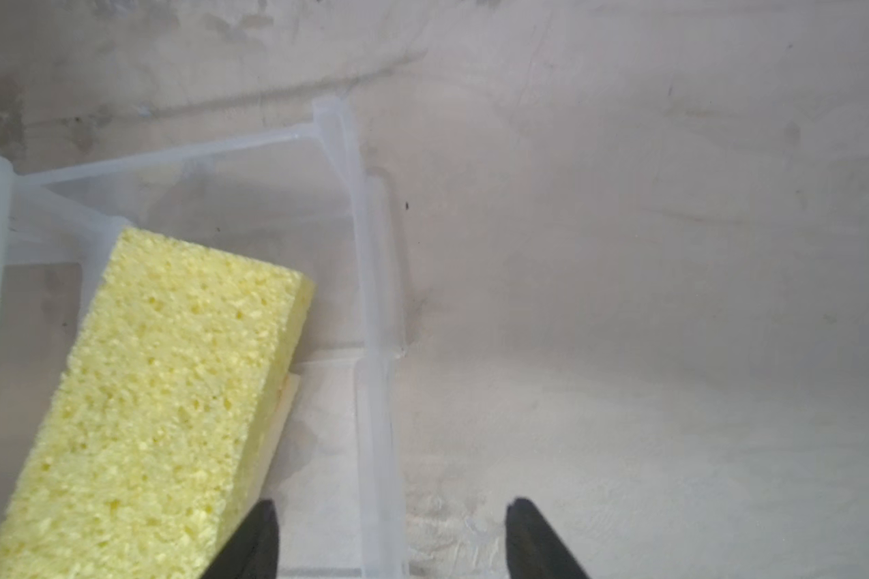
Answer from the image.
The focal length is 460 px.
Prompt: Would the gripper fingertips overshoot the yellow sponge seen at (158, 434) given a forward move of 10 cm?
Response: yes

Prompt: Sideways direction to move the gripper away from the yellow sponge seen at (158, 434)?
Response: right

